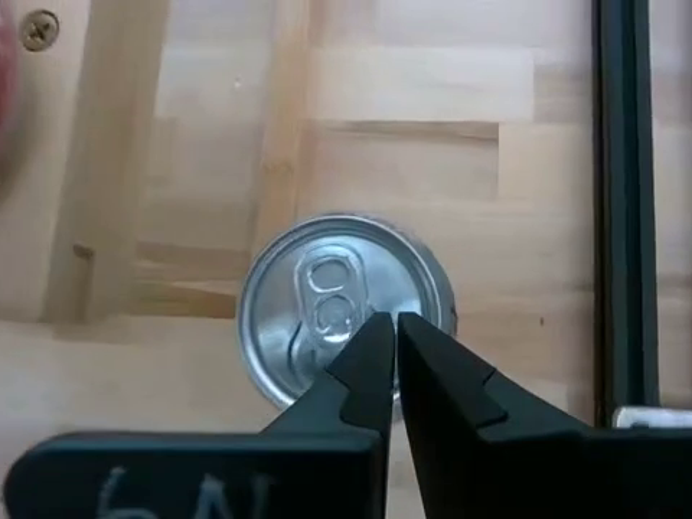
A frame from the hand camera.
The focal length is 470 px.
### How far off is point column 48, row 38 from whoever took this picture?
It's about 28.9 cm away.

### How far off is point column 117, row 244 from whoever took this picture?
It's about 26.5 cm away.

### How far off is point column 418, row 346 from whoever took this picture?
It's about 8.5 cm away.

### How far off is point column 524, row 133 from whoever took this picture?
It's about 24.2 cm away.

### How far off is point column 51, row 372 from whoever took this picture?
It's about 26.1 cm away.

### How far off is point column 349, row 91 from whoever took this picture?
It's about 25.9 cm away.

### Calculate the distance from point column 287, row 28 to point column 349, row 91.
I get 5.5 cm.

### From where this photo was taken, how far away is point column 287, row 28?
Its depth is about 26.9 cm.

